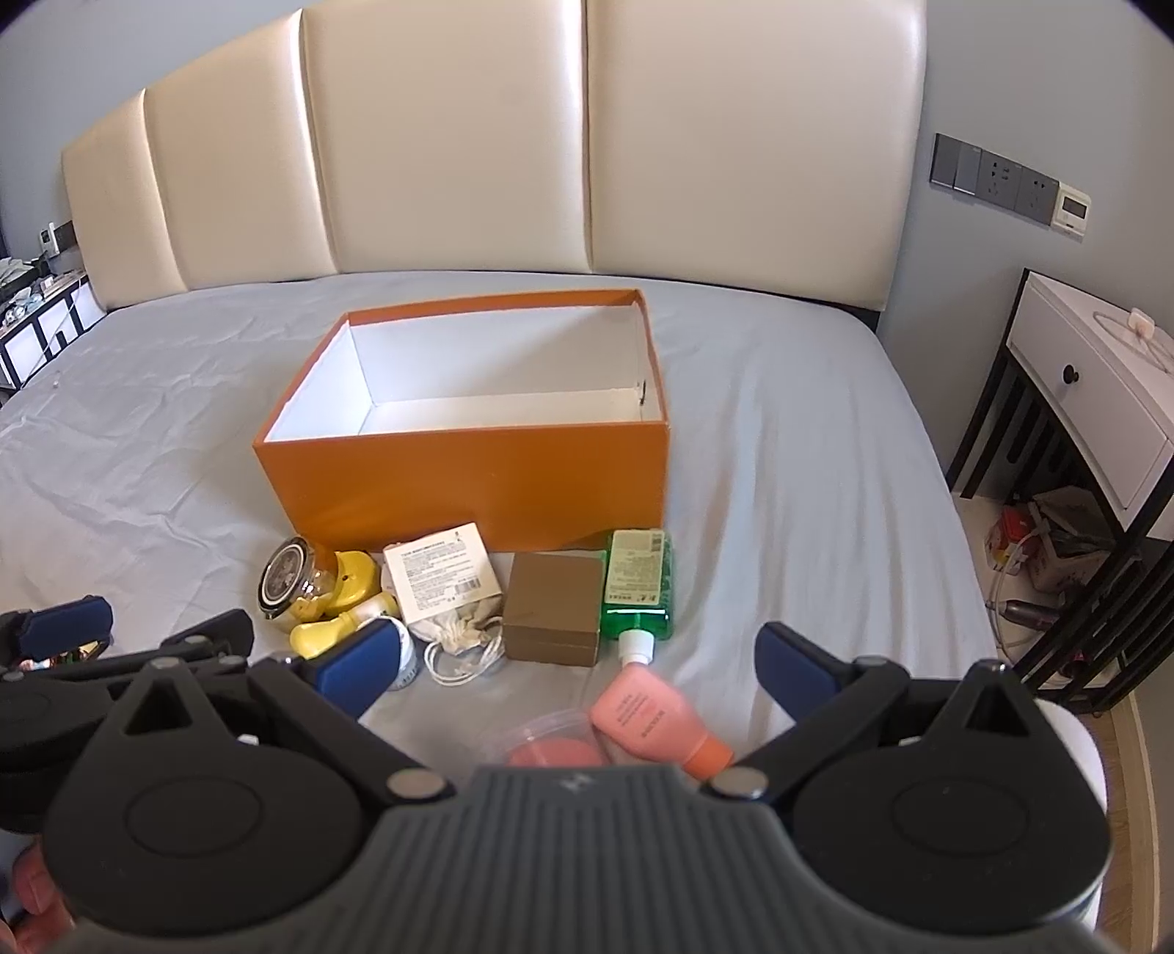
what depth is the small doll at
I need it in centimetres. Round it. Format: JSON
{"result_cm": null}
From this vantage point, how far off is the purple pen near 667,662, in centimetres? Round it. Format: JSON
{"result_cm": null}
Any brown box in view? Format: JSON
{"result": true}
Tell me the distance from the viewpoint to the white carton near 444,573. I need it in centimetres. Round it. Format: JSON
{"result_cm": 36}
Point to the green bottle, then give the depth in centimetres. Format: JSON
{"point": [636, 587], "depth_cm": 35}
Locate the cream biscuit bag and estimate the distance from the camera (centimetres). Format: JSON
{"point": null, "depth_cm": null}
